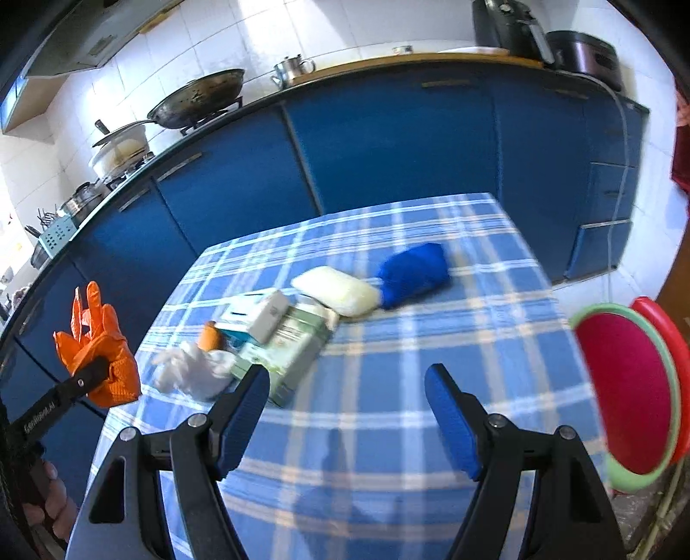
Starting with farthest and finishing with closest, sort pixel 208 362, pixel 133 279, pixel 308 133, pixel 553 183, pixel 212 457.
pixel 133 279
pixel 553 183
pixel 308 133
pixel 208 362
pixel 212 457

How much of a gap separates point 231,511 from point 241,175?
61.1 cm

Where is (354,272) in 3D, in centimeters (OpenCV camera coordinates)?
(1.0, -3.1, 30.4)

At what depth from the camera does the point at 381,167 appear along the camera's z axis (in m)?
0.533

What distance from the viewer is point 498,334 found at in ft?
0.641

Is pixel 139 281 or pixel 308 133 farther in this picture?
pixel 139 281

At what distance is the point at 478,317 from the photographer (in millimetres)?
214

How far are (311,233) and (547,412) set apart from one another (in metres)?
0.378

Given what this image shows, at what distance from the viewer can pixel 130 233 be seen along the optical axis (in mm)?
581

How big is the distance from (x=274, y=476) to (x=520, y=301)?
10.19 inches

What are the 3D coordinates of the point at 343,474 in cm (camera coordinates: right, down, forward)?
(-0.1, 12.2, 15.4)

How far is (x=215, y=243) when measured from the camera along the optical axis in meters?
0.645

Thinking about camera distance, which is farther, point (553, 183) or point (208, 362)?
point (553, 183)

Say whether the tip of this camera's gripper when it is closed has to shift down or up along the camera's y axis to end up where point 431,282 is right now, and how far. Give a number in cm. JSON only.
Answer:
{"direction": "up", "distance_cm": 5.1}

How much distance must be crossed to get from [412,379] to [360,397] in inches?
1.69

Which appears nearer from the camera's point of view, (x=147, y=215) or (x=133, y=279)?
(x=147, y=215)

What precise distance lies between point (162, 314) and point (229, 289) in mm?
149

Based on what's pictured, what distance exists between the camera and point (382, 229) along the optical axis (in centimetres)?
35.3

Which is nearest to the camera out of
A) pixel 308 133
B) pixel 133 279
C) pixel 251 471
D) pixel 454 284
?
pixel 251 471

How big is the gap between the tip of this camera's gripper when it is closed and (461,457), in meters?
0.072

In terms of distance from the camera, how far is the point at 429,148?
1.636 feet

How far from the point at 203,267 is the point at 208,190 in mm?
240

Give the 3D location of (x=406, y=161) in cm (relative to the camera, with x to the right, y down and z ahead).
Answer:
(13.4, -30.6, 52.2)

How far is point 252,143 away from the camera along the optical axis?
0.480 m

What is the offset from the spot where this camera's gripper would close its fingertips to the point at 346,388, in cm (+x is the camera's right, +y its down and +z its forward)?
(-0.1, 3.6, 7.5)

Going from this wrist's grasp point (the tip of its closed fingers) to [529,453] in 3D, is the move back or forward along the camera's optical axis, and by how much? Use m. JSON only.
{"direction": "back", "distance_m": 0.071}

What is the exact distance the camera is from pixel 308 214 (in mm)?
614
